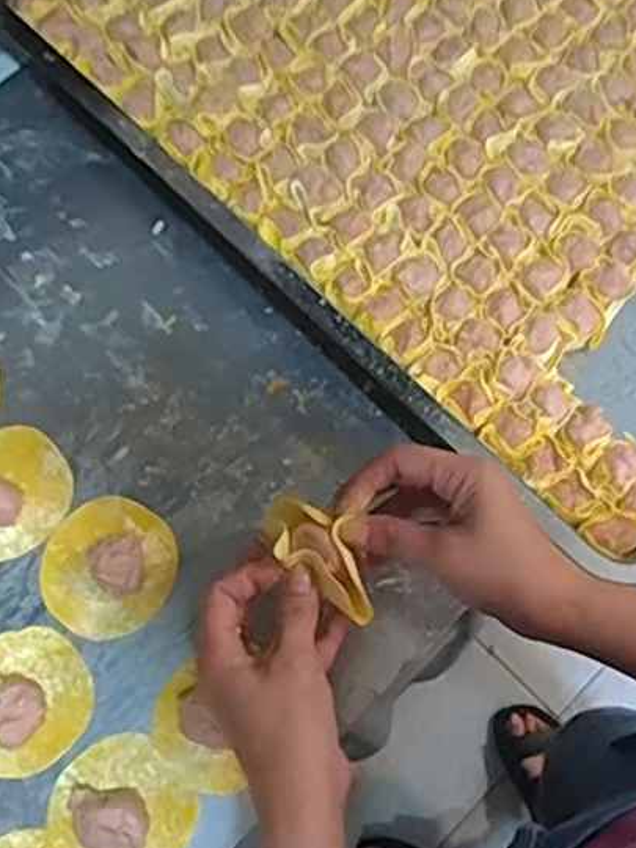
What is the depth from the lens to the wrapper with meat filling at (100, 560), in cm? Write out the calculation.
Edge pixels: (106, 496), (106, 642)
Physical span parallel to the image plane ≈ 8.5 cm
Span in the image = 642 - 496 = 146 px
Focal length ≈ 890 px
Distance = focal length · physical span / span in the image = 890 · 8.5 / 146 = 51.8 cm
